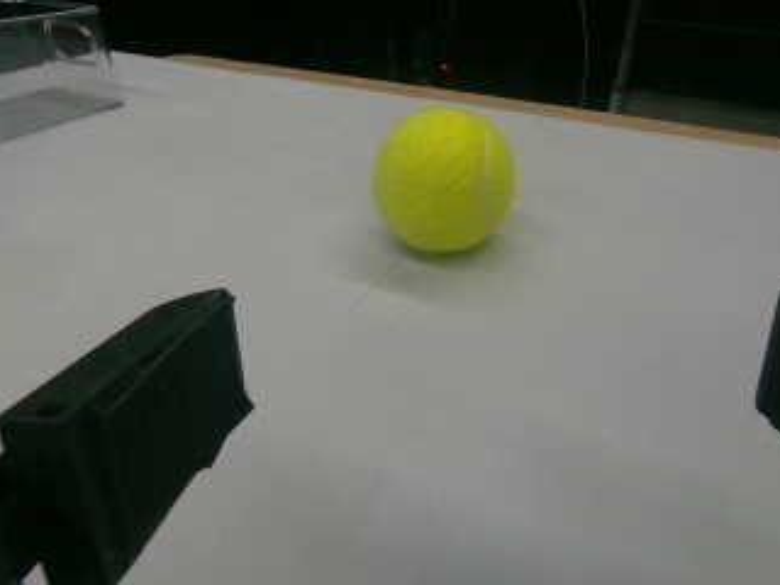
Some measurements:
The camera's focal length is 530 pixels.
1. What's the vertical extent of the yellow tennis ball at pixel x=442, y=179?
About 64 millimeters.
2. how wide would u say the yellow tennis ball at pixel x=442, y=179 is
About 63 millimeters.
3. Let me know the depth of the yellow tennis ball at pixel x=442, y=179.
About 220 millimeters.
